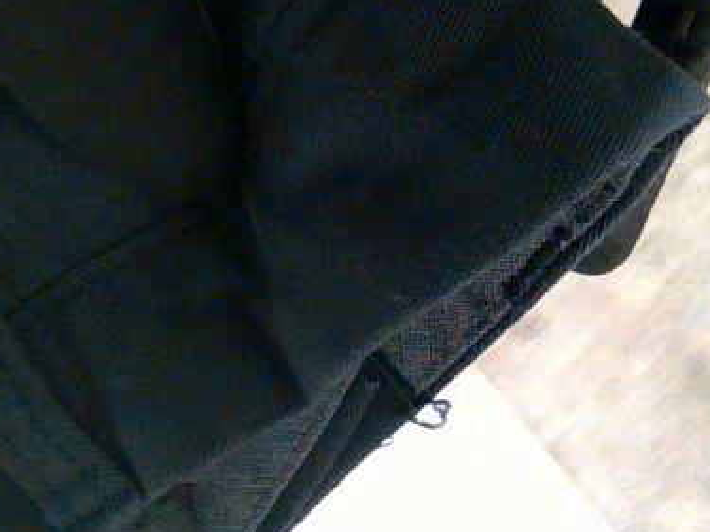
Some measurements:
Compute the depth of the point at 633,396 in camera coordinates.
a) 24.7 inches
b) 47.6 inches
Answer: a
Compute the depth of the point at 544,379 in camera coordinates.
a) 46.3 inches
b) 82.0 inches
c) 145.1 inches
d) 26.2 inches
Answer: d
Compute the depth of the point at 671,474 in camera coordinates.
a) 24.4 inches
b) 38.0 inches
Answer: a
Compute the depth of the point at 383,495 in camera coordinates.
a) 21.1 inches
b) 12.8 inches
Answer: a
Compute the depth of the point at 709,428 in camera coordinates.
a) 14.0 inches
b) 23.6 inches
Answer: b
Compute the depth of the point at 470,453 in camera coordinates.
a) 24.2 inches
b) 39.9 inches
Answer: a
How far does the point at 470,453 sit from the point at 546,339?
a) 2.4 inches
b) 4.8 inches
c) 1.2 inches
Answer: b
